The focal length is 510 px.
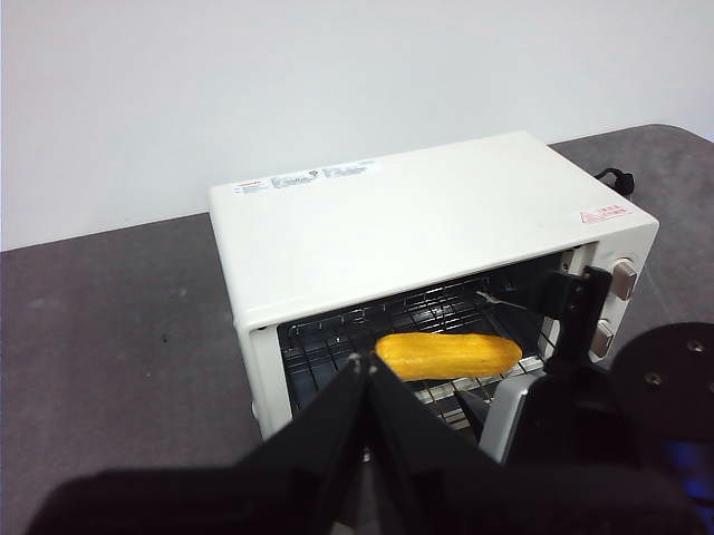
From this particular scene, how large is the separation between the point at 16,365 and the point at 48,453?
0.151m

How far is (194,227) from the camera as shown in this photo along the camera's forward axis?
0.816 meters

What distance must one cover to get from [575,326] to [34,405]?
55.2cm

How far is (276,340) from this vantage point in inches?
14.25

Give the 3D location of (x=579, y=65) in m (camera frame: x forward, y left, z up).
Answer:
(0.915, -0.384, 0.366)

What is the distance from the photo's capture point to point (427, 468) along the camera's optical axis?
0.242 ft

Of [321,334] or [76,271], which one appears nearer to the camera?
[321,334]

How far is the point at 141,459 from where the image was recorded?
19.50 inches

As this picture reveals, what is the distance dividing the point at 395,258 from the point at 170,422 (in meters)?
0.311

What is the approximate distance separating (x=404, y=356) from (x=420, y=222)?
0.114 meters

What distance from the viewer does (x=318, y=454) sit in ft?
0.268

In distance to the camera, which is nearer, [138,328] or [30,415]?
[30,415]

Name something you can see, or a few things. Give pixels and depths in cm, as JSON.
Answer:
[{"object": "corn", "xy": [446, 354], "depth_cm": 42.6}, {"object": "oven", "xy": [424, 222], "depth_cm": 43.4}]

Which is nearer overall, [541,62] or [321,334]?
[321,334]

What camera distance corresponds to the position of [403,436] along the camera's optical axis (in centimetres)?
8.7

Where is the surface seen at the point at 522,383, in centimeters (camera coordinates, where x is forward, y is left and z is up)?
(26.1, -8.1, -6.0)

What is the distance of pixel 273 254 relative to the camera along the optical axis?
0.404m

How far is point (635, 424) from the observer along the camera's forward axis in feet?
0.667
